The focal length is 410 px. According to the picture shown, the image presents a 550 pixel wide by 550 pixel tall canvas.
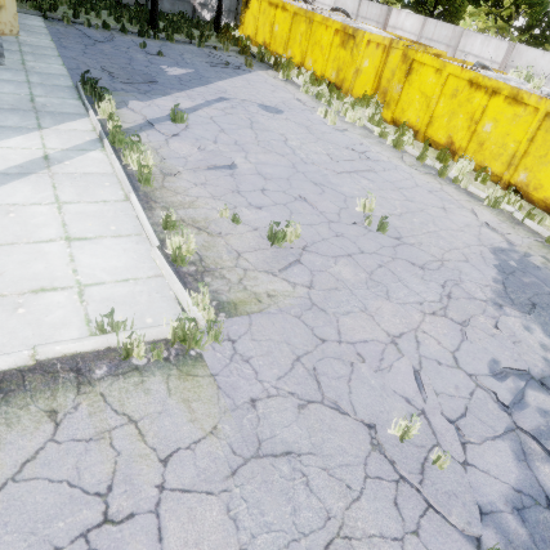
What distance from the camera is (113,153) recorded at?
25.6ft

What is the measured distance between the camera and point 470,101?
1232 cm

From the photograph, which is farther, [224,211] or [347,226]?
[347,226]

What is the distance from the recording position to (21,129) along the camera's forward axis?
26.7ft

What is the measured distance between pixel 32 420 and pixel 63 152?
5619mm

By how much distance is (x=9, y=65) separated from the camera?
36.3ft

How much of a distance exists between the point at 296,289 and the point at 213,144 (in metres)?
5.28

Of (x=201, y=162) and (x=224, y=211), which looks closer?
(x=224, y=211)

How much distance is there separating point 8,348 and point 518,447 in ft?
17.5

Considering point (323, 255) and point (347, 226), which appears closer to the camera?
point (323, 255)

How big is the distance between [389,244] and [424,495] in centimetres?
468

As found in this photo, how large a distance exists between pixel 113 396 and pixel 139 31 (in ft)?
60.6

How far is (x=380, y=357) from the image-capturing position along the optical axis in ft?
16.7

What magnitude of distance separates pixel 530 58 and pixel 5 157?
20134 millimetres

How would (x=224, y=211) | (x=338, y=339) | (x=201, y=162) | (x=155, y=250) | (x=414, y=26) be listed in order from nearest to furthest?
(x=338, y=339) → (x=155, y=250) → (x=224, y=211) → (x=201, y=162) → (x=414, y=26)

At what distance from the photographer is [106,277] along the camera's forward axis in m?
5.27

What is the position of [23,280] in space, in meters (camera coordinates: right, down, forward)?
(-2.85, 0.05, 4.96)

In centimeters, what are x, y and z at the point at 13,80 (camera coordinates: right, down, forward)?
(-619, -466, 1019)

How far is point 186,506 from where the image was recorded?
3332 millimetres

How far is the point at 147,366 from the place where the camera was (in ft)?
14.2

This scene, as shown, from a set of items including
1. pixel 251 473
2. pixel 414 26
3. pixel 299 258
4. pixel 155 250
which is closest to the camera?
pixel 251 473

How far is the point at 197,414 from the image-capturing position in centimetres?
399

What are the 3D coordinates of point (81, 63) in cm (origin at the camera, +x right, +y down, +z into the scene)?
(-574, -636, 1264)
